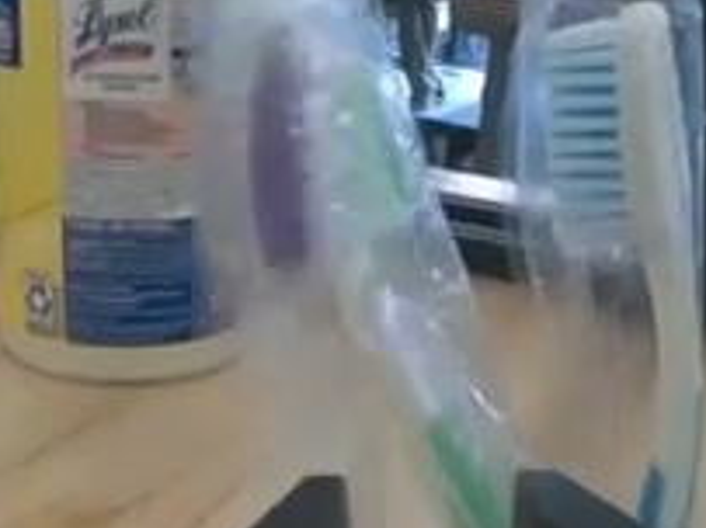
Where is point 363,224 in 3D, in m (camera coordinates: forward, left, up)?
(0.114, -0.001, 0.004)

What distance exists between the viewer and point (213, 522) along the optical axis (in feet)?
1.170

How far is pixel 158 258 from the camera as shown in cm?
42.5

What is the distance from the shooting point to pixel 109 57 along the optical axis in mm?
397

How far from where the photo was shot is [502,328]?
52.7cm

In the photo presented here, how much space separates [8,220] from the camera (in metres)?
0.435

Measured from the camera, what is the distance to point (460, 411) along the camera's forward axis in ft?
0.367

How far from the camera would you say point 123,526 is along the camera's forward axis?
353 millimetres

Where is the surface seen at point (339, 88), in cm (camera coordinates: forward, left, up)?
(11.7, 0.1, 1.8)

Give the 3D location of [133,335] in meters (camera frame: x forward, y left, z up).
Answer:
(0.433, 0.084, -0.028)

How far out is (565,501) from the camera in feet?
0.316

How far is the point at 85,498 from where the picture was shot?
14.33 inches
